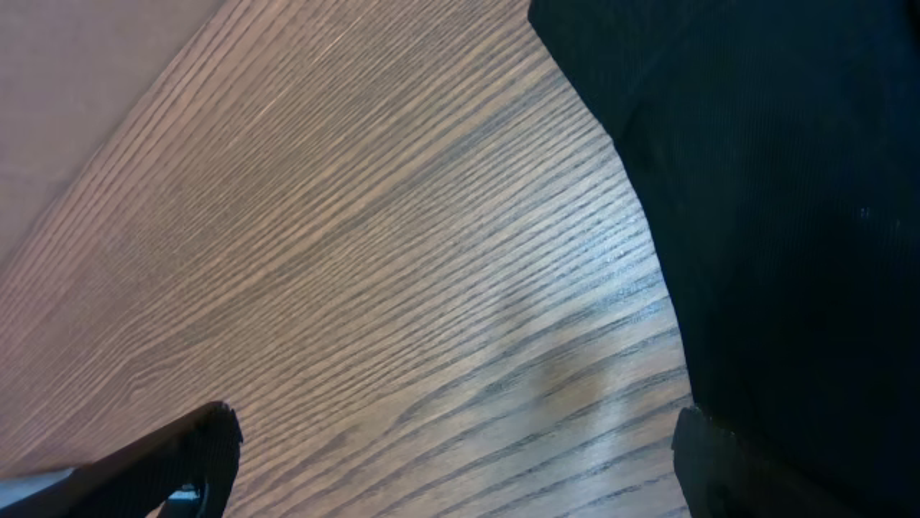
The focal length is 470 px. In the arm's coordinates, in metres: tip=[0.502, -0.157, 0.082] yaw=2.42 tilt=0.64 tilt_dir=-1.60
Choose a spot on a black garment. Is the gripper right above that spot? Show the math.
Black garment: pixel (752, 95)
Going straight down, the gripper lands at: (559, 362)
Gap right in the picture ≈ 0.062 m
Gap up in the picture ≈ 0.088 m
Picture right, in the arm's axes = (cos(yaw), sin(yaw)) = (cos(2.42), sin(2.42)) = (-0.751, 0.661)
Picture up, in the arm's axes = (-sin(yaw), cos(yaw)) = (-0.661, -0.751)
Move = gap right · picture right + gap up · picture up = 0.062 · (-0.751, 0.661) + 0.088 · (-0.661, -0.751) = (-0.105, -0.025) m
New position = tip + move = (0.502, -0.157) + (-0.105, -0.025) = (0.397, -0.182) m
Distance to move = √((-0.105)² + (-0.025)²) = 0.108 m
Lined up (within 0.02 m)? 0.108 ≥ 0.02, so no
